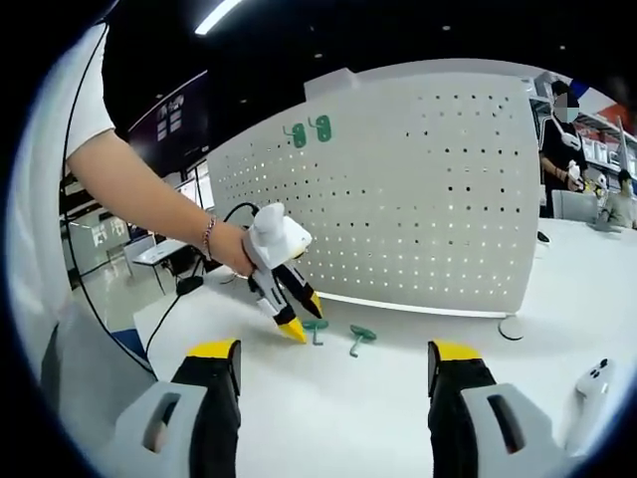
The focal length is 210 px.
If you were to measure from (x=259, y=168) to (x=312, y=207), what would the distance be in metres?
0.15

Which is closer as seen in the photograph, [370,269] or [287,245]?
[287,245]

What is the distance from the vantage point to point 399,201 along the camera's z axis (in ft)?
0.94

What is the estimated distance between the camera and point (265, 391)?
8.37 inches

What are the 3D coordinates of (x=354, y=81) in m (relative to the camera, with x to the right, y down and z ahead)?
(0.331, -2.266, 2.268)

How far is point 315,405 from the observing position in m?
0.19

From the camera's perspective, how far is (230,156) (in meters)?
0.44

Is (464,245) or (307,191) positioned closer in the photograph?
(464,245)

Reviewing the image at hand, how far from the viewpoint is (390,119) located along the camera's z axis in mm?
249

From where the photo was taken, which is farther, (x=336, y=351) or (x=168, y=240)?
(x=168, y=240)

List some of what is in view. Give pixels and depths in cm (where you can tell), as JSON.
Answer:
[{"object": "pegboard", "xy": [418, 198], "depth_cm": 27.2}, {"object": "person", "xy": [562, 128]}]

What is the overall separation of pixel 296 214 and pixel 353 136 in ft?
0.59

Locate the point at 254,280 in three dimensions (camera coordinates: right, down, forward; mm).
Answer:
(-105, 50, 273)

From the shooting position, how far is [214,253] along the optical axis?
27.1 cm

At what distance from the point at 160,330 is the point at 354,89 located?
61.5 cm

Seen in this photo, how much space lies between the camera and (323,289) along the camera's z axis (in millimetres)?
421

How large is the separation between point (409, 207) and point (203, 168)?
250.57 inches

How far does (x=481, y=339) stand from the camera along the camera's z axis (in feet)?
0.75
